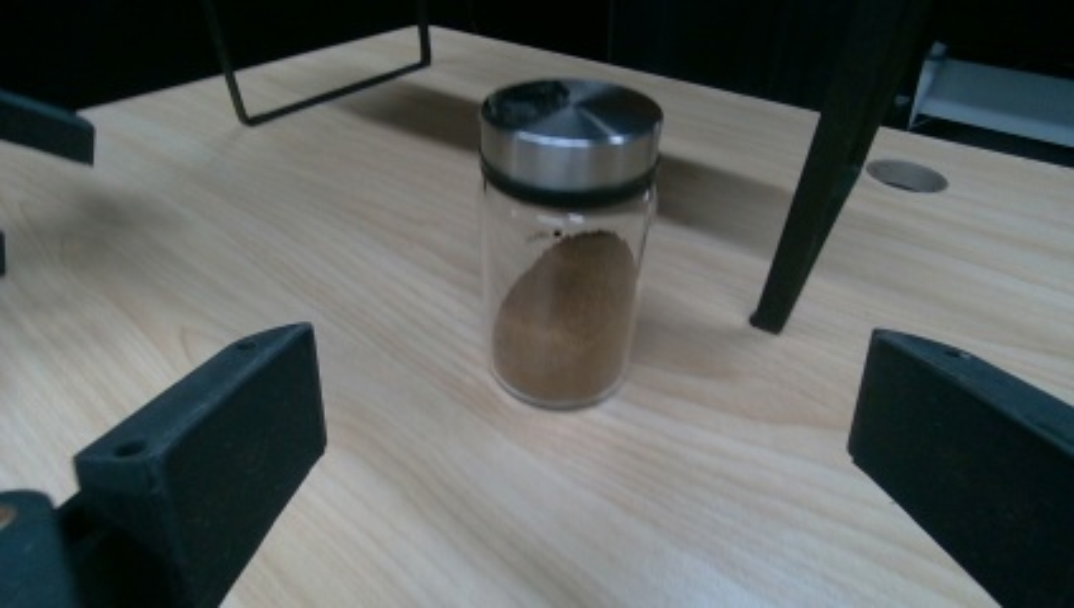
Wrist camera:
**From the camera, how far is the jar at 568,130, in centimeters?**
I'd say 13.2 centimeters.

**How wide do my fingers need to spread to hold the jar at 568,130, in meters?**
Best guess: 0.045 meters.

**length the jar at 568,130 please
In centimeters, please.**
I'd say 9.6 centimeters.

